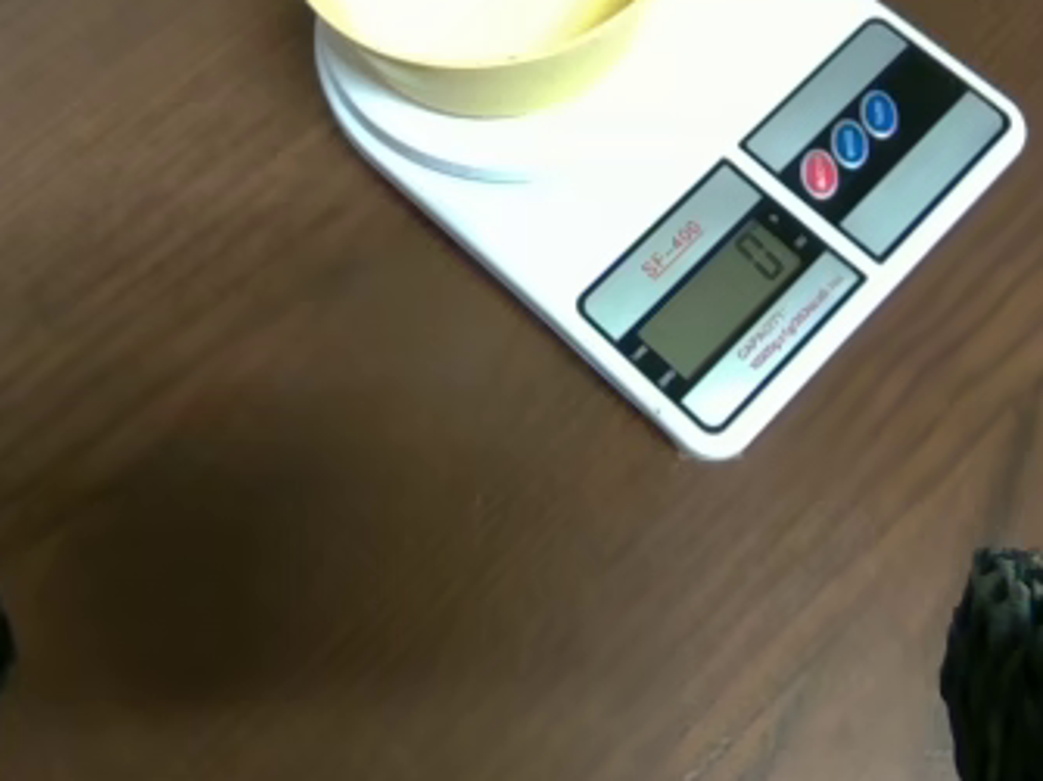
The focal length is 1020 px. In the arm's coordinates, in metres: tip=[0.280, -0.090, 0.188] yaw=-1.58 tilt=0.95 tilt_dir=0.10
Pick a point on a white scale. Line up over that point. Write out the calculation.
White scale: pixel (702, 213)
Spot straight below the gripper: (580, 731)
Gap right in the picture ≈ 0.042 m
Gap up in the picture ≈ 0.140 m
Picture right, in the arm's axes = (cos(yaw), sin(yaw)) = (cos(-1.58), sin(-1.58)) = (-0.009, -1.000)
Picture up, in the arm's axes = (-sin(yaw), cos(yaw)) = (1.000, -0.009)
Move = gap right · picture right + gap up · picture up = 0.042 · (-0.009, -1.000) + 0.140 · (1.000, -0.009) = (0.140, -0.043) m
New position = tip + move = (0.280, -0.090) + (0.140, -0.043) = (0.420, -0.133) m
Distance to move = √(0.140² + (-0.043)²) = 0.146 m
Lined up before moving (within 0.02 m)? 0.146 ≥ 0.02, so no
